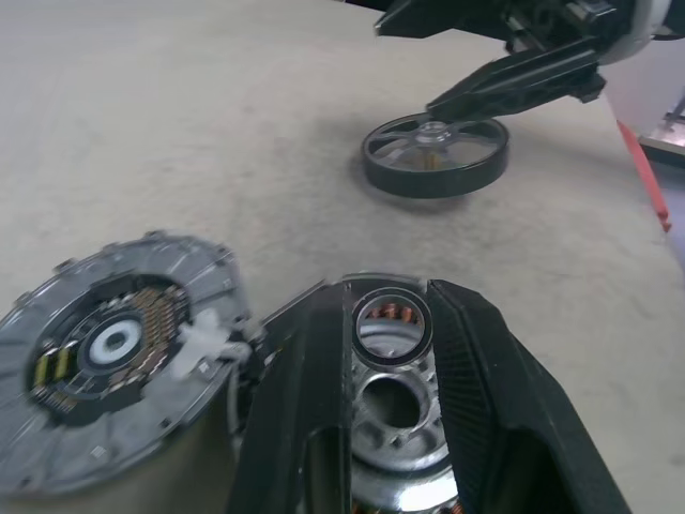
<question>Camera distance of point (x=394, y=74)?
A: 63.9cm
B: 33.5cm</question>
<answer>B</answer>
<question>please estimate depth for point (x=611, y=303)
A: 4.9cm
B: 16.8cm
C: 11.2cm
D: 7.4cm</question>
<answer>B</answer>
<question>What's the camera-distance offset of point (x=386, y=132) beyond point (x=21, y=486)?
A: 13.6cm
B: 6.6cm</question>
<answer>A</answer>
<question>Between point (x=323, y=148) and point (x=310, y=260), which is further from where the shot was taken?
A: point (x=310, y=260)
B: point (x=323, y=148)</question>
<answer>B</answer>
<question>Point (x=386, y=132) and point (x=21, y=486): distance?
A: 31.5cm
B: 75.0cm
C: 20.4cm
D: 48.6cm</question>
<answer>C</answer>
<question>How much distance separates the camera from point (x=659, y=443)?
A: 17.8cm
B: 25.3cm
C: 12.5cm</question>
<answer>C</answer>
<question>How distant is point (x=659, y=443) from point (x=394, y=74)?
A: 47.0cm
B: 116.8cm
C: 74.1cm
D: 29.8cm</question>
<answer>D</answer>
